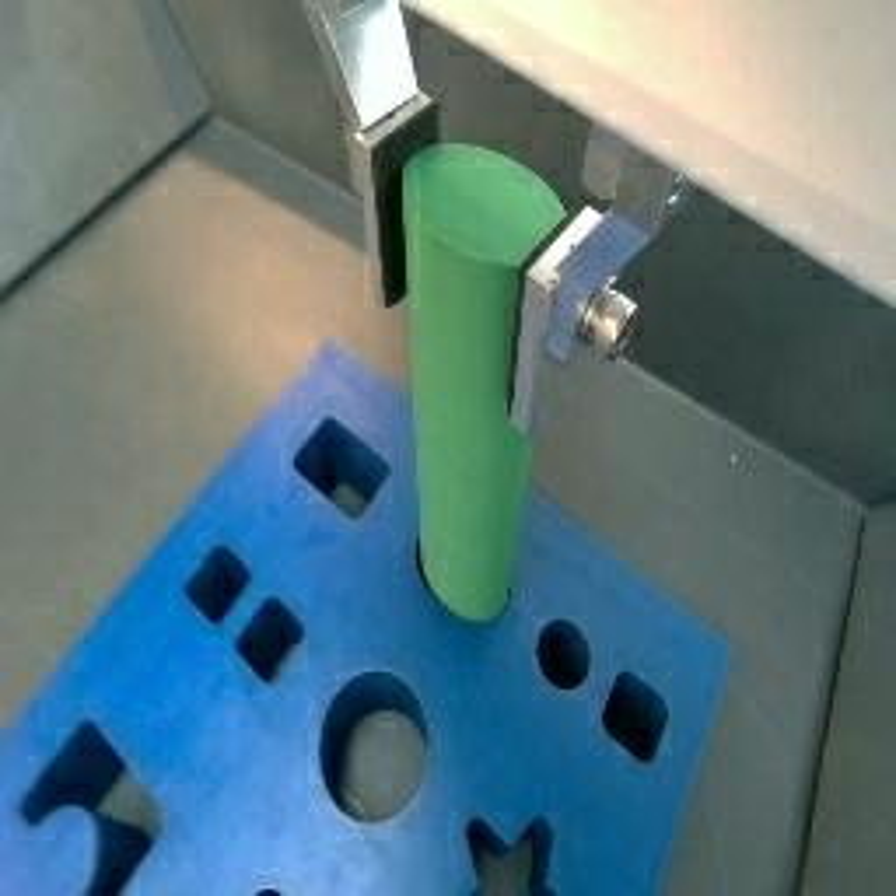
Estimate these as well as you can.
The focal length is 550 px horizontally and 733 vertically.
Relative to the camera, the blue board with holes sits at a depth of 0.21 m.
